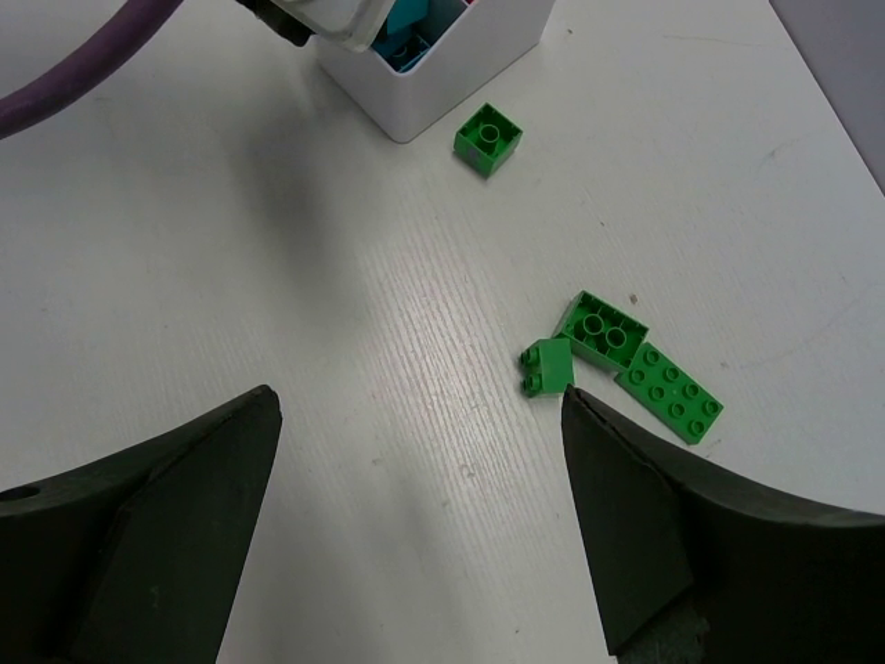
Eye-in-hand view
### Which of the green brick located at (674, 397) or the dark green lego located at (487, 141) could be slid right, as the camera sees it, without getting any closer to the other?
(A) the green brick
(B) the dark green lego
A

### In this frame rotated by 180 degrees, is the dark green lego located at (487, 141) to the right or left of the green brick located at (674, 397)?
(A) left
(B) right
B

